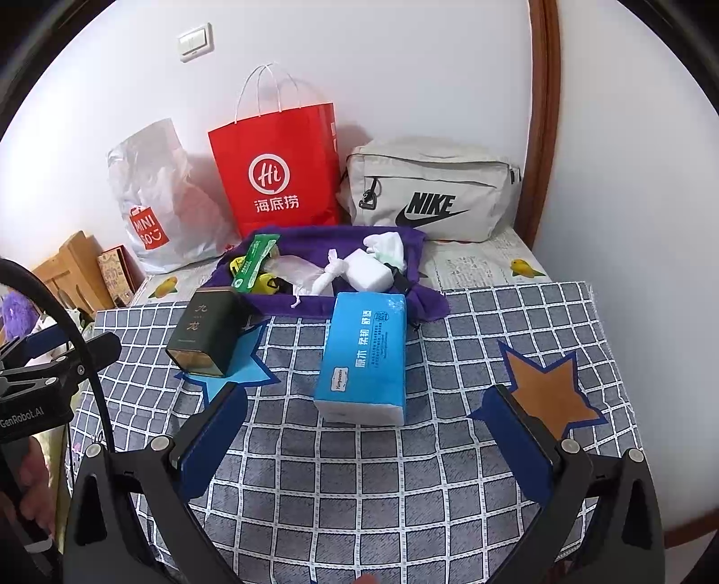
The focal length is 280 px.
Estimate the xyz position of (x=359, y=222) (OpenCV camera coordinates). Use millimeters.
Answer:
(-11, -166, 538)

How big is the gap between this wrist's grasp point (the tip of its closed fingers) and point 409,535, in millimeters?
187

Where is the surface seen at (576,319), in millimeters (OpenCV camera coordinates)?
(347, 22, 358)

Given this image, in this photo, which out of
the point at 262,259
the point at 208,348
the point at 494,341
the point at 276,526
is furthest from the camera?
the point at 262,259

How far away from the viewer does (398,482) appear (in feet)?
0.775

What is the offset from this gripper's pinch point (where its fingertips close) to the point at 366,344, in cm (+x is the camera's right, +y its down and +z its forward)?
(0.1, 0.6, 16.6)

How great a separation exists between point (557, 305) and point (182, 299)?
68.1 cm

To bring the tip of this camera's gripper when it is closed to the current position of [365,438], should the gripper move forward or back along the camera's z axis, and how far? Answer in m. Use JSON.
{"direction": "forward", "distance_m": 0.145}

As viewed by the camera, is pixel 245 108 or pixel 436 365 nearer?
pixel 436 365

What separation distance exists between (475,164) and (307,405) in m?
0.517

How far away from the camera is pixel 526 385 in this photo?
0.981 ft

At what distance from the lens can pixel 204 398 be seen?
0.313 m

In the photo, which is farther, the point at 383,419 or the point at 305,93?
the point at 305,93

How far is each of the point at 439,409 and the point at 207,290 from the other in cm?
36.5

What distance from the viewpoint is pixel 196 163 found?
54.4 cm

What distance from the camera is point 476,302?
399 mm

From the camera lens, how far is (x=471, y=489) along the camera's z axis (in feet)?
0.697

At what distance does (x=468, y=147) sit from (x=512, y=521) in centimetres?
64.5

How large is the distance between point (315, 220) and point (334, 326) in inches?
11.68

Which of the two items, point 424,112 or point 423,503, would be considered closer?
point 423,503

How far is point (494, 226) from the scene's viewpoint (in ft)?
1.730

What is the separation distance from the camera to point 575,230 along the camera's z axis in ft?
1.624

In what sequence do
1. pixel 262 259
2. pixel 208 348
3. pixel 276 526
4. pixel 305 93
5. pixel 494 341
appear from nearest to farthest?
pixel 276 526 → pixel 208 348 → pixel 494 341 → pixel 262 259 → pixel 305 93

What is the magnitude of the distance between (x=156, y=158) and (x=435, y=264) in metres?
0.572

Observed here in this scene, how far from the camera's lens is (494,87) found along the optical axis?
1.470 ft

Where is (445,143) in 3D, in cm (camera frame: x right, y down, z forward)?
(17.2, -34.9, 50.5)

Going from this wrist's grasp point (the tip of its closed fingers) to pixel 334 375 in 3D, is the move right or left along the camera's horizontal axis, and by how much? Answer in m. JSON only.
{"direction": "left", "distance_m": 0.032}
